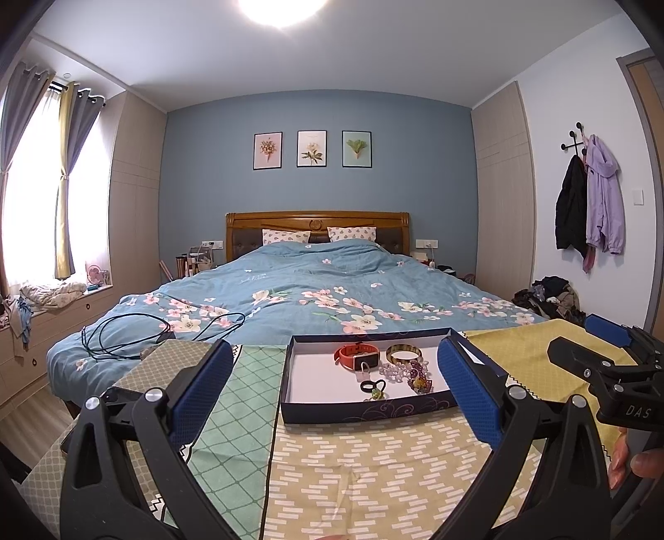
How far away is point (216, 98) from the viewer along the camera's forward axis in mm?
2196

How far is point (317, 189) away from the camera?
2433 millimetres

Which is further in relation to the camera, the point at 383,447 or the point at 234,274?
the point at 234,274

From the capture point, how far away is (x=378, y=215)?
242.0 cm

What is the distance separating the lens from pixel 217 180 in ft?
7.81

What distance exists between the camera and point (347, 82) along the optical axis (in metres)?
2.13

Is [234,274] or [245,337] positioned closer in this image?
[245,337]

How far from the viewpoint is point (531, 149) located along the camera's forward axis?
1.52 metres

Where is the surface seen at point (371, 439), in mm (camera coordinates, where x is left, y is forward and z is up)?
(-39, 225, -182)

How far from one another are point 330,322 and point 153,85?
9.098ft

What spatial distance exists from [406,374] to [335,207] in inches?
88.51

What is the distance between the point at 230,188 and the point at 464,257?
261.9 centimetres

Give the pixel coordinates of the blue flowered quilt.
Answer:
(332, 295)

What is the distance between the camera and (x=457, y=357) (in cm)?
9.0

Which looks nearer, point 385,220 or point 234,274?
point 234,274

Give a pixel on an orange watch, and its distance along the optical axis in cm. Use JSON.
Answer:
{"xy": [356, 356], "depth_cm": 36.3}

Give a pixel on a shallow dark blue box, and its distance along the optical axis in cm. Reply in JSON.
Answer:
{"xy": [365, 409], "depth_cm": 25.1}

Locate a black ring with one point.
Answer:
(367,385)

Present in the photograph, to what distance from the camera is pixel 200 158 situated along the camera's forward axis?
2332mm

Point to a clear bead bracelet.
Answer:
[394,370]

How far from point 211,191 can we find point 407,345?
102.52 inches

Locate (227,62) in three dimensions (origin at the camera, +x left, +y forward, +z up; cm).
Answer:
(94.7, 155.1, 180.8)
